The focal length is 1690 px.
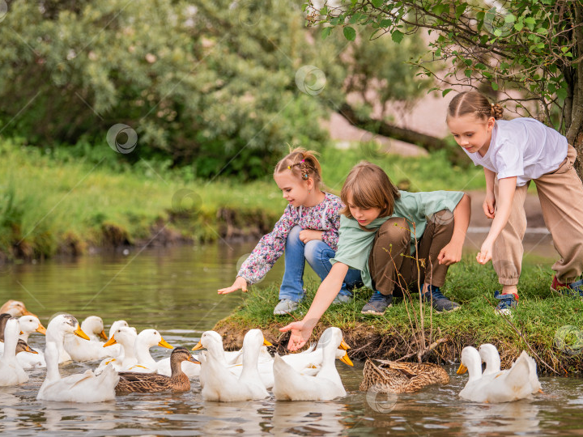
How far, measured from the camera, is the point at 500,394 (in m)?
8.72

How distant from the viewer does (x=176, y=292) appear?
19.2 m

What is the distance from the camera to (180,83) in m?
42.9

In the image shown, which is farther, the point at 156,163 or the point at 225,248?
the point at 156,163

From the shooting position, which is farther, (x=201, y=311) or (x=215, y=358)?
(x=201, y=311)

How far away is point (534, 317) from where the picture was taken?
11.0 m

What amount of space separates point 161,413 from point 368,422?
4.06 ft

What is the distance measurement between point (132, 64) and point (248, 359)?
32.2 meters

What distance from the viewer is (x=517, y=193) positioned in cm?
1127

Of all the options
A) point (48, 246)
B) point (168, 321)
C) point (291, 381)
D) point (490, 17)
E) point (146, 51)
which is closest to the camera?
point (291, 381)

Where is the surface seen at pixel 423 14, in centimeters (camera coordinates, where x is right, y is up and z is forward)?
(98, 151, 1254)

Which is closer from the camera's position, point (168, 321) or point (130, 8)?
point (168, 321)

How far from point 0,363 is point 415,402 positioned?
2.75 meters

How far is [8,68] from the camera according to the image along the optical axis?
134 feet

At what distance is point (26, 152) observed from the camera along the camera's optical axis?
4056 cm

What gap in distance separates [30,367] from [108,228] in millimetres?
18480

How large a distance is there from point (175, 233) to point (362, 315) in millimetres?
22188

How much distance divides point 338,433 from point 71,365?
5.12 meters

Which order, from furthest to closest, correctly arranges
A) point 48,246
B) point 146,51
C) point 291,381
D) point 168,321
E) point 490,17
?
point 146,51, point 48,246, point 168,321, point 490,17, point 291,381

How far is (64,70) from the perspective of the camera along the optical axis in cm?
4021

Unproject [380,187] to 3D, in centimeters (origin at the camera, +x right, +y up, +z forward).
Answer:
(60, 21, 1138)

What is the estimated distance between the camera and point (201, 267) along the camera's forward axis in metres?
24.6

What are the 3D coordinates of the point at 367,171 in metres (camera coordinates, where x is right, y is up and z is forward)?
(0.51, 0.32, 11.33)
